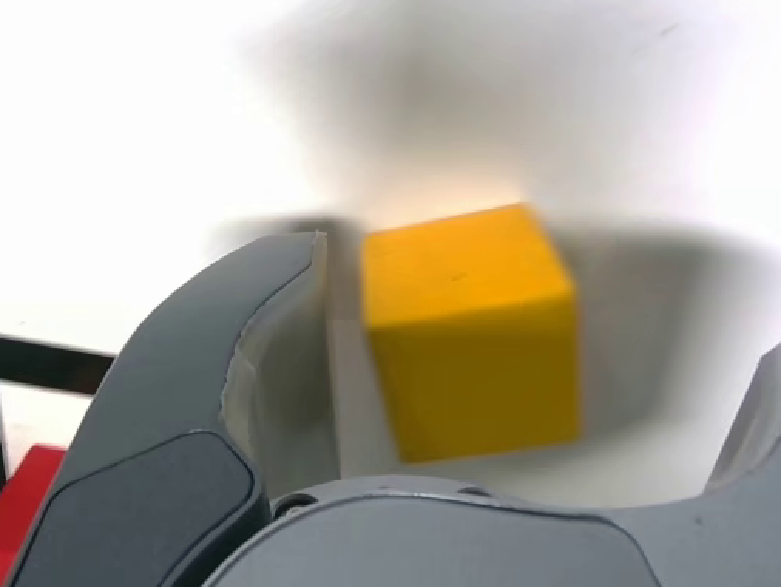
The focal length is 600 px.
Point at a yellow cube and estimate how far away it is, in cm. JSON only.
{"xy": [468, 328], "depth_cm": 11.3}
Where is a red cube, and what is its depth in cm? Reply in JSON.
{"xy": [14, 521], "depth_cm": 17.2}
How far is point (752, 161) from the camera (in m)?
0.137
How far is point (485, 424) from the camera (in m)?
0.124
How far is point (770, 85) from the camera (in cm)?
12.8
